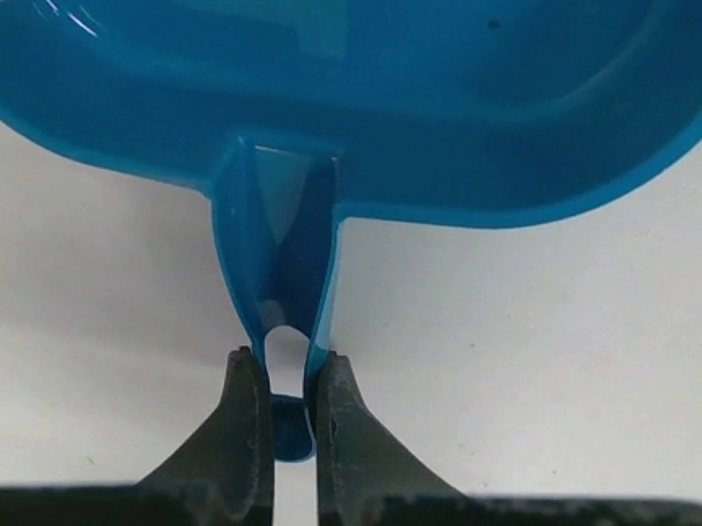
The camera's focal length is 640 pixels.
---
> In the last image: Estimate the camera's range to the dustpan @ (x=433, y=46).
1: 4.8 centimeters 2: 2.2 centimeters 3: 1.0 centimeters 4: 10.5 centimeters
4: 10.5 centimeters
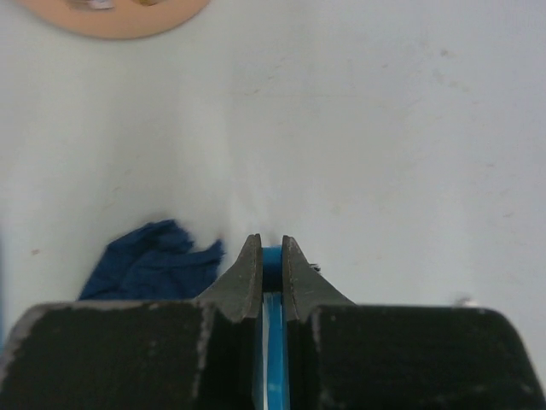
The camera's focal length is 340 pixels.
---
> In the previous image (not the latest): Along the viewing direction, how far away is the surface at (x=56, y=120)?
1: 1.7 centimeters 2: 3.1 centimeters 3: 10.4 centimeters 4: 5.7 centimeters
3: 10.4 centimeters
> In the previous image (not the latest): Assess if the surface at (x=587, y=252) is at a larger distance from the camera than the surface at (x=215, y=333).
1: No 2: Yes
1: No
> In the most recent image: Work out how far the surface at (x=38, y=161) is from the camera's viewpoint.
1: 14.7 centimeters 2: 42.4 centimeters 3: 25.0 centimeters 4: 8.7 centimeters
3: 25.0 centimeters
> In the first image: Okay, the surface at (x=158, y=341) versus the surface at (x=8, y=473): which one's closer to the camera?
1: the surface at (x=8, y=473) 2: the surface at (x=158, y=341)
2: the surface at (x=158, y=341)
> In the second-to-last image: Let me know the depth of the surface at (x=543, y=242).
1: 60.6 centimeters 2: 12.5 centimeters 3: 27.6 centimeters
2: 12.5 centimeters
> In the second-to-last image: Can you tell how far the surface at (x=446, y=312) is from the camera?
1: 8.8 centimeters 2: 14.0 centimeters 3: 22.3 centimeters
2: 14.0 centimeters
